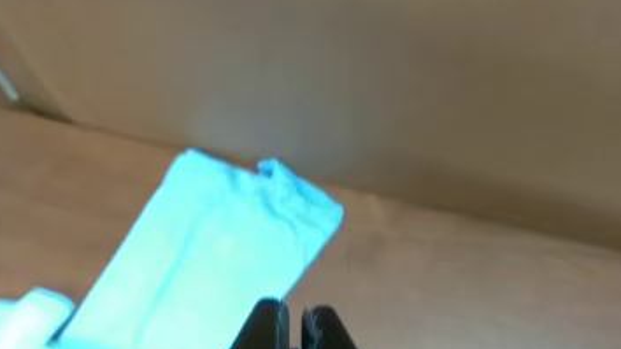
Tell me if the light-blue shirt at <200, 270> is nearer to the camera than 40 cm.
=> No
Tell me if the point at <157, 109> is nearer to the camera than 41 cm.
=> No
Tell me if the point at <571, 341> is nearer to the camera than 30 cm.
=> No
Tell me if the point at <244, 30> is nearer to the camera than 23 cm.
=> No
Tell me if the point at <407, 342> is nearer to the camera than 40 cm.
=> No
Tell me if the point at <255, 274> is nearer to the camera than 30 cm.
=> No
